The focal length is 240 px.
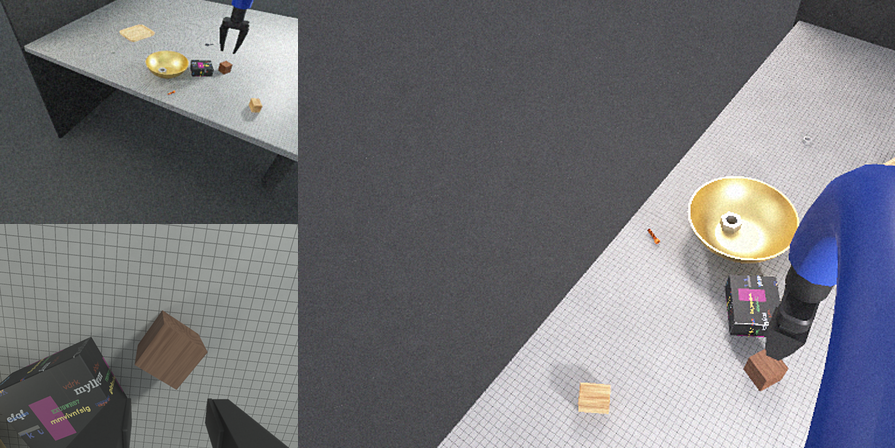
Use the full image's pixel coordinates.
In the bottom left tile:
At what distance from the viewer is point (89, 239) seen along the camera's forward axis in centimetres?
18.3

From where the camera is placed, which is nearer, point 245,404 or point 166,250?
point 166,250

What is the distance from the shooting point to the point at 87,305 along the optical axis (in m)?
0.20

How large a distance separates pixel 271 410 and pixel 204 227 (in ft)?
0.60

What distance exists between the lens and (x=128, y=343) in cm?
21.3

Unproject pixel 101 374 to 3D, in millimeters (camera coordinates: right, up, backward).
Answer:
(-39, -32, -198)

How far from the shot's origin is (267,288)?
0.19m

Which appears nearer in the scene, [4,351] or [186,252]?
[186,252]

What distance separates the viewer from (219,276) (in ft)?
0.63

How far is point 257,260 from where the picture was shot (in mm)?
187

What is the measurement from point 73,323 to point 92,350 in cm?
3.0

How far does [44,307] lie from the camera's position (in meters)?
0.20

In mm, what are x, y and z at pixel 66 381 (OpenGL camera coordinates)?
(-63, -35, -184)

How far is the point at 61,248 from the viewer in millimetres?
186

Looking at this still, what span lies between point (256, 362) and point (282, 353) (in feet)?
0.08

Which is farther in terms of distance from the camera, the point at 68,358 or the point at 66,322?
the point at 66,322

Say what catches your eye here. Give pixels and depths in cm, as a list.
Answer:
- cube (169,350): 17.3 cm
- box (59,395): 18.9 cm

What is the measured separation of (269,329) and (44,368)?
18.8cm
